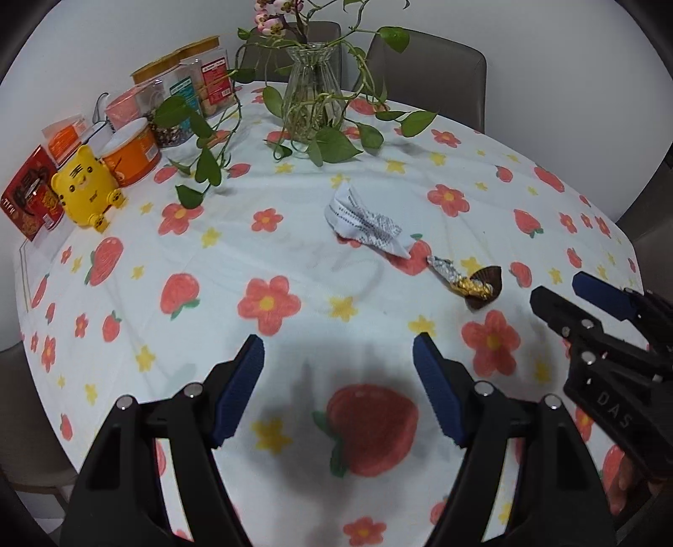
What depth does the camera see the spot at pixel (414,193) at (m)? Estimated at 0.295 m.
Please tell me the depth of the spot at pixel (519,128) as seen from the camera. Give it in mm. The depth is 664 mm.
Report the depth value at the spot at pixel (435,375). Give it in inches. Somewhere near 3.5 in.
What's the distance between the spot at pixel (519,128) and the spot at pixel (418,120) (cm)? Somewhere around 76.0 cm.
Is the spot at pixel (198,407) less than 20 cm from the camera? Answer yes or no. yes
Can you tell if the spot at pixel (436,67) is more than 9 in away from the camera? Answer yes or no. yes
